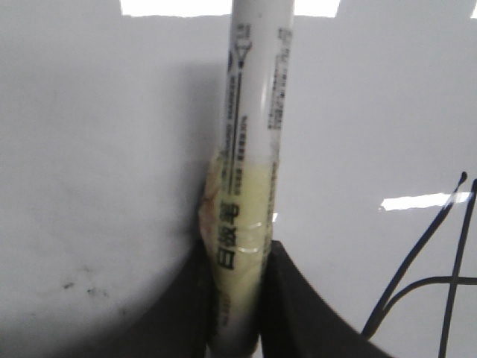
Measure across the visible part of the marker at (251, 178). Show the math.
Actual size: about 2.0 cm
Opposite edges: (207, 174), (276, 181)
Apparent size = sqrt((276 - 207)^2 + (181 - 174)^2) = 69 px
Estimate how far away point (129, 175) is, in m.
0.110
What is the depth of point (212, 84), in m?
0.114
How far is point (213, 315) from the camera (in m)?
0.093
